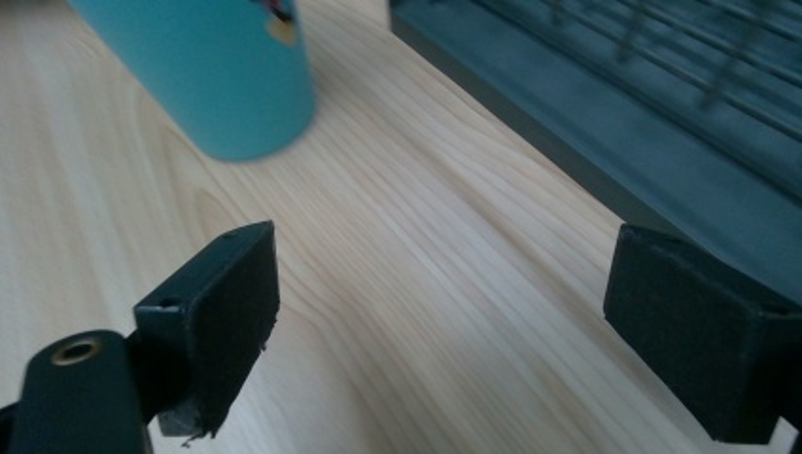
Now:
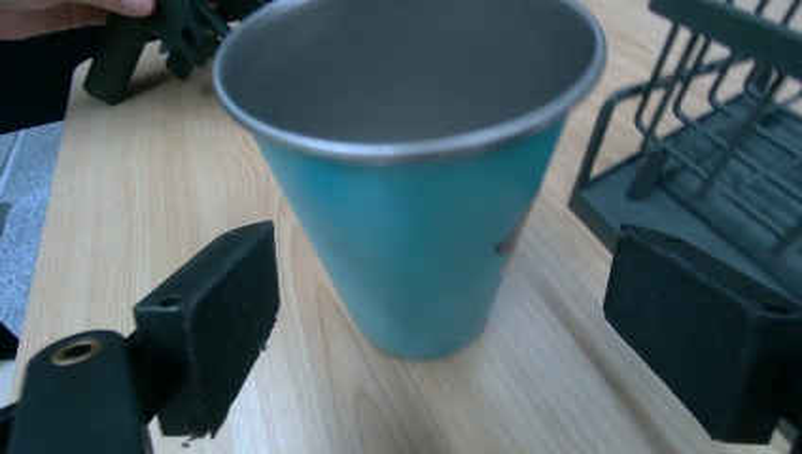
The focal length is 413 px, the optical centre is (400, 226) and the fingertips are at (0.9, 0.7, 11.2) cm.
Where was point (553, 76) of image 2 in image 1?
out of view
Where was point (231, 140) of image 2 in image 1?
[70, 31]
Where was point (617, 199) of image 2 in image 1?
[423, 8]
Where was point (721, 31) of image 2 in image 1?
out of view
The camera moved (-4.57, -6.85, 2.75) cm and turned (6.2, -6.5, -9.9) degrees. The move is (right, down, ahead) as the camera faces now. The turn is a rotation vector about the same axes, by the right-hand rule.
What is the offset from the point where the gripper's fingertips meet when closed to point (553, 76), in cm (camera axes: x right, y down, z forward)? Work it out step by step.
Same point in image 1: out of view, so can't triangulate
Depth ~ 11.3 cm
Right of the camera = (x - centre x) * depth / focal length = (553 - 400) * 11.3 / 413 = 4.2 cm
Down from the camera = (y - centre y) * depth / focal length = (76 - 226) * 11.3 / 413 = -4.1 cm
Offset = (right, down, depth) - fingertips = (4.2, -4.1, 11.3) - (0.9, 0.7, 11.2) = (3.3, -4.8, 0.1) cm
Between the fingers? no
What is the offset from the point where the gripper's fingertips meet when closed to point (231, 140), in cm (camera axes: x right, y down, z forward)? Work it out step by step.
Same point in image 1: (70, 31)
Lens distortion: small
With the camera's turn undone = (70, 31) rotated by (-6.2, 6.5, 9.9) degrees = (183, 52)
Parallax in y = 52 - 140 = -88 px
Pixels from centre = 52 - 226 = -174 px
Depth = (focal length * move down - pixels from centre * move ahead) / parallax = (413 * (-6.85) - (-174) * 2.75) / (-88) = (-2829.05 - (-478.5)) / (-88) = -2350.55 / (-88) = 26.7 cm
Right of the camera = (x - centre x) * depth / focal length = (231 - 400) * 26.7 / 413 = -10.9 cm
Down from the camera = (y - centre y) * depth / focal length = (140 - 226) * 26.7 / 413 = -5.6 cm
Offset = (right, down, depth) - fingertips = (-10.9, -5.6, 26.7) - (0.9, 0.7, 11.2) = (-11.8, -6.3, 15.5) cm
Between the fingers? no
